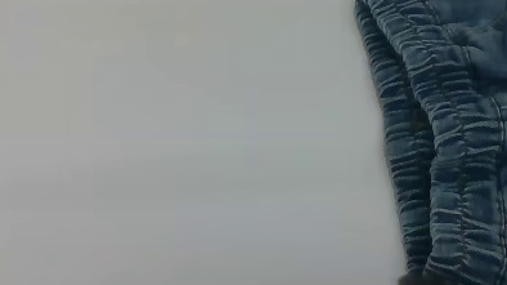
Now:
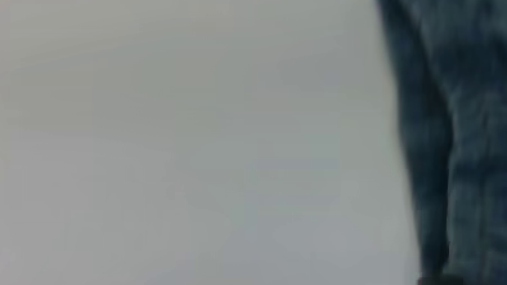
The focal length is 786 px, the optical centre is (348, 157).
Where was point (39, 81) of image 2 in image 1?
[63, 96]
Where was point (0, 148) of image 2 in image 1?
[23, 151]
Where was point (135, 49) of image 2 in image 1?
[151, 69]
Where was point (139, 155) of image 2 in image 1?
[149, 154]
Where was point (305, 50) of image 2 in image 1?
[302, 69]
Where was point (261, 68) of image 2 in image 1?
[263, 83]
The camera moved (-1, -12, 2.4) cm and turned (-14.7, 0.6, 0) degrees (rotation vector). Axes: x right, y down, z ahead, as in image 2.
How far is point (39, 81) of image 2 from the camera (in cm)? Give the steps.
Same point in image 1: (63, 96)
Lens distortion: small
Corrected for the turn = (63, 96) rotated by (14.7, -0.6, 0) degrees = (37, -116)
Shift in y = -116 - 81 = -197 px
Pixels from centre = -116 - 157 = -273 px
Depth = (focal length * move down - pixels from centre * move ahead) / shift = (786 * (-12) - (-273) * 2.4) / (-197) = (-9432 - (-655.2)) / (-197) = -8776.8 / (-197) = 44.6 cm
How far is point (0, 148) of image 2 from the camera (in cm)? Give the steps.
Same point in image 1: (23, 151)
Lens distortion: small
Corrected for the turn = (23, 151) rotated by (14.7, -0.6, 0) degrees = (1, -56)
Shift in y = -56 - 148 = -204 px
Pixels from centre = -56 - 157 = -213 px
Depth = (focal length * move down - pixels from centre * move ahead) / shift = (786 * (-12) - (-213) * 2.4) / (-204) = (-9432 - (-511.2)) / (-204) = -8920.8 / (-204) = 43.7 cm
